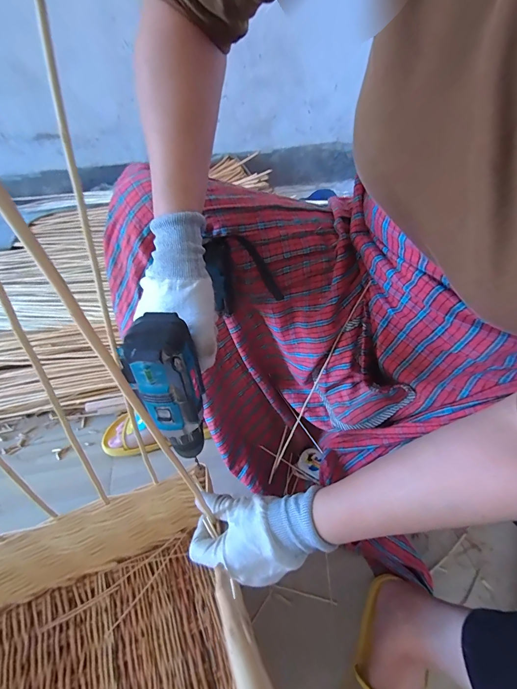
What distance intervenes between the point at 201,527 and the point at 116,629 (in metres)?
0.257

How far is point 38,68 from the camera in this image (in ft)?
3.674

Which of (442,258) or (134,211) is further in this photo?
(134,211)

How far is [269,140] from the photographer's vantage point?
145.1 centimetres

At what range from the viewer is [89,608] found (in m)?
0.491

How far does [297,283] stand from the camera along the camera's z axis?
1.398 ft

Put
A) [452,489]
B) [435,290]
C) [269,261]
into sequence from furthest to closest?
[269,261], [435,290], [452,489]

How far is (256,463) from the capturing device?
0.608 meters

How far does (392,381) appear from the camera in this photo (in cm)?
42.7

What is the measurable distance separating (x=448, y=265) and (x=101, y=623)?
637 millimetres

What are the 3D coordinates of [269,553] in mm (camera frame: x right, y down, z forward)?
(10, 203, 320)

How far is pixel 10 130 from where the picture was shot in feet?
3.887

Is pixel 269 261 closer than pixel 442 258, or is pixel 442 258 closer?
pixel 442 258

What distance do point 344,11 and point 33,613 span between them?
1890 mm

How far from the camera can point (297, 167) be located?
156.4 cm

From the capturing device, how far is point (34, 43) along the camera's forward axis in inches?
44.08

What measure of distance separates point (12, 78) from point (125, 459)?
1294mm

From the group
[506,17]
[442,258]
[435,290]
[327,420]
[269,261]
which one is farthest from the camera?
[327,420]

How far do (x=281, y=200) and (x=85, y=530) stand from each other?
49.6cm

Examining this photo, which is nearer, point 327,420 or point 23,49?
point 327,420

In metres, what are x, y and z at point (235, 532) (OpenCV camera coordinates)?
(-0.024, 0.196, 0.344)

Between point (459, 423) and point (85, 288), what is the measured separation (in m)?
1.033

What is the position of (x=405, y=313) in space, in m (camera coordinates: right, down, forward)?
(0.164, -0.035, 0.366)
